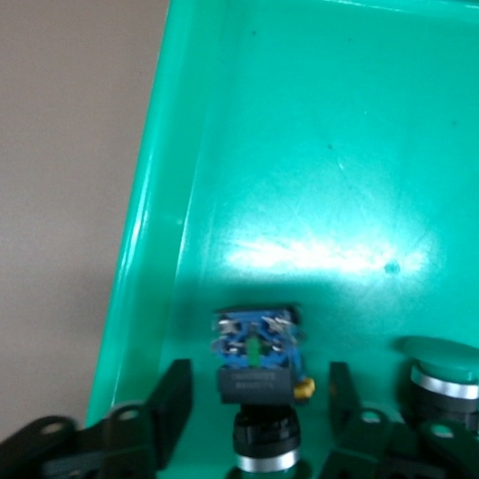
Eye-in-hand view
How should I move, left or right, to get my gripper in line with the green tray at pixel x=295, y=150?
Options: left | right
right
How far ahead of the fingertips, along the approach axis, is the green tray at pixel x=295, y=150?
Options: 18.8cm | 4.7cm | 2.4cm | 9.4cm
4.7cm
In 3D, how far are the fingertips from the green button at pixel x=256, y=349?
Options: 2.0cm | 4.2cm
2.0cm
